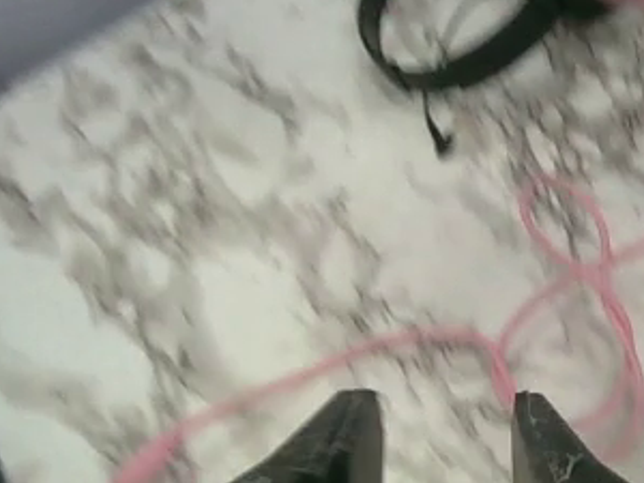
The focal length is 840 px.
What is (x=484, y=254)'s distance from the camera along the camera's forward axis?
0.419 m

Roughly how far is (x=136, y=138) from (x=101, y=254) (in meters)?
0.088

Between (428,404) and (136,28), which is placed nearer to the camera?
(428,404)

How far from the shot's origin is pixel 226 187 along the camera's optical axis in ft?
1.660

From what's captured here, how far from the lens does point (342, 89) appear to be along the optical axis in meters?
0.524

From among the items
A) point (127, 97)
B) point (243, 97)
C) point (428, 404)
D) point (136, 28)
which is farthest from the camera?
point (136, 28)

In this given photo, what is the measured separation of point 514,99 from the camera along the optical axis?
0.475 meters

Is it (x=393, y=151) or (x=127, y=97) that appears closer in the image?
(x=393, y=151)

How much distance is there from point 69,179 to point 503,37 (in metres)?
0.280

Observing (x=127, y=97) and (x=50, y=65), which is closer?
(x=127, y=97)

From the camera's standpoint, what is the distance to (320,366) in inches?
16.25

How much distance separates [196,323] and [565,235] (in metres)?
0.196

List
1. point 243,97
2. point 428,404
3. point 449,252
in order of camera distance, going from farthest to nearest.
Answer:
1. point 243,97
2. point 449,252
3. point 428,404

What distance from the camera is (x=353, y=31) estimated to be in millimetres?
554

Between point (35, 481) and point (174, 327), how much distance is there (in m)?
0.099

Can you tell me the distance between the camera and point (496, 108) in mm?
476

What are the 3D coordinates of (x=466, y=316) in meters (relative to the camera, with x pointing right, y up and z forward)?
(0.070, -0.036, 0.402)

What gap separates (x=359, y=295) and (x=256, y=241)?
0.246 ft

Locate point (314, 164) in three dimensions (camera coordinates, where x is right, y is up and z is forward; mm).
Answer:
(-3, 44, 494)

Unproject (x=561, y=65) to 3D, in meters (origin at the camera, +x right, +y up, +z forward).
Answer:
(0.138, 0.102, 0.479)

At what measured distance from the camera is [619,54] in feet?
1.541

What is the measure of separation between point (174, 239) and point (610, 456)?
272 millimetres

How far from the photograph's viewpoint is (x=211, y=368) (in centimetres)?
43.4
